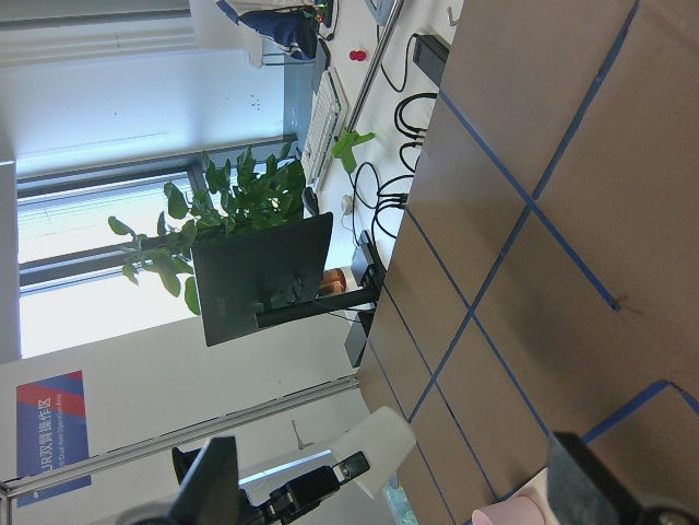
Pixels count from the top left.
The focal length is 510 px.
> Judge whether the surface at (549, 43) lies more than 30 centimetres away from the camera. Write 1 for yes and 0 for no.
1
> Give me the direct distance from the surface at (628, 339) to the surface at (418, 393). No need to be exact. Spell it out.
Sixty centimetres
> What's the spatial distance between the surface at (451, 142) and the surface at (347, 389)? No need to be exact. Spell it out.
Ninety-four centimetres
> So how far is the surface at (549, 43) from the surface at (607, 311)? No need to be exact. Spell it out.
Twenty-nine centimetres
> Is the surface at (451, 142) nearer the camera than the surface at (418, 393) is? Write 1 for yes and 0 for no.
1
> So how far away from us is the surface at (347, 389) in this picture? No need to be exact. Spell it out.
One hundred fifty centimetres
